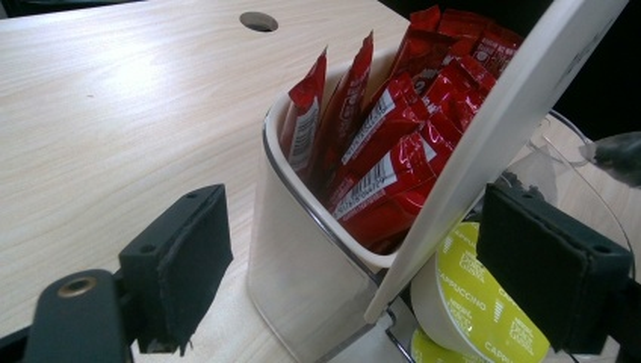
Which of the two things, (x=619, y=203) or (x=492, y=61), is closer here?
(x=492, y=61)

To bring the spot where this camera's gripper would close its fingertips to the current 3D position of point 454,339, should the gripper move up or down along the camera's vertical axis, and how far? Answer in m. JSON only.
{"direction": "down", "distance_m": 0.048}

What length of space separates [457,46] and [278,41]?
0.290m

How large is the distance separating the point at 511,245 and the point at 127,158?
26.2 centimetres

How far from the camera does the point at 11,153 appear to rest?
0.230 metres

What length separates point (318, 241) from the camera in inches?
4.12

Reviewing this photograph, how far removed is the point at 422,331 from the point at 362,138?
85mm

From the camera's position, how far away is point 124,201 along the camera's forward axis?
8.99 inches

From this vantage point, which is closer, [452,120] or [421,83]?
[452,120]

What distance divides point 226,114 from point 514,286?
0.918ft

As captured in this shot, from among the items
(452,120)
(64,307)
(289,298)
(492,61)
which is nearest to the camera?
(64,307)

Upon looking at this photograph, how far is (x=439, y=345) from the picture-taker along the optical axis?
5.25 inches

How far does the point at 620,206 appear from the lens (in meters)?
0.372

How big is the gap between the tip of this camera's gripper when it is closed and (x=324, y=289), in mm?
33

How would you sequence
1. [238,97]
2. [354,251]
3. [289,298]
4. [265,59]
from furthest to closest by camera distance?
[265,59] → [238,97] → [289,298] → [354,251]

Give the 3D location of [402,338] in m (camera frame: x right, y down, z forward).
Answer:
(0.035, 0.066, 0.139)

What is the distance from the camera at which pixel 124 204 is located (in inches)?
8.93

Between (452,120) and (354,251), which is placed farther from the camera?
(452,120)

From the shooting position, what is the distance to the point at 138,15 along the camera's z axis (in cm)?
36.5

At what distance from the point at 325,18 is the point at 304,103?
43.1 cm

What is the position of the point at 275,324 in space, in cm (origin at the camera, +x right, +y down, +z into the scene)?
(-2.6, 8.3, 19.1)

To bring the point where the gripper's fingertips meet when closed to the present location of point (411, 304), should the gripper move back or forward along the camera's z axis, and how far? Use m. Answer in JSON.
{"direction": "forward", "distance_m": 0.028}

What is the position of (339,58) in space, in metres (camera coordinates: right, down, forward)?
(0.024, -0.157, 0.416)

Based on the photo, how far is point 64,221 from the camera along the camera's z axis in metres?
0.210

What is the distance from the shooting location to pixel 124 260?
63 mm

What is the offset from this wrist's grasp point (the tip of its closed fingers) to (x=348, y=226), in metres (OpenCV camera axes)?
(0.000, 0.009, 0.006)

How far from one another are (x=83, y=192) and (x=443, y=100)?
0.236 metres
